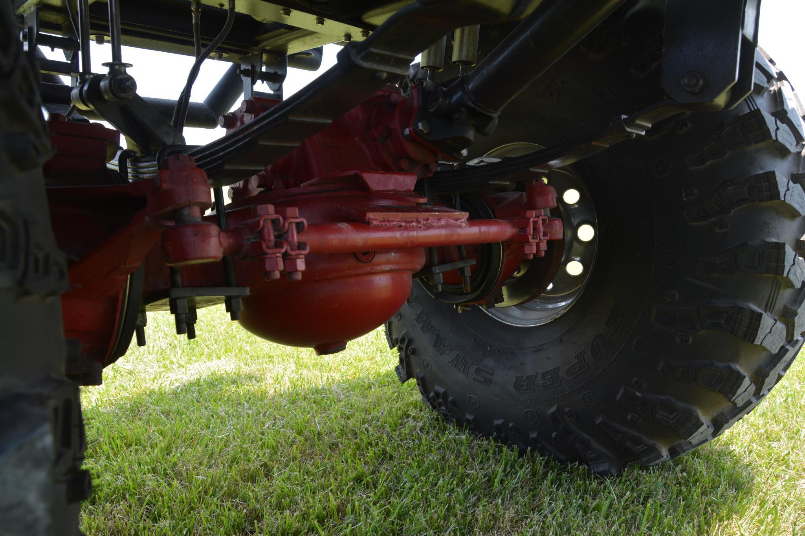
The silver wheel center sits 8.1 feet from the camera.
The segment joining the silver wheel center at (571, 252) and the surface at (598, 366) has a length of 1.1 feet.
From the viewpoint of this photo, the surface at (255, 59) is 8.4 feet away.
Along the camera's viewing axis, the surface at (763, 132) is 6.7 feet out.
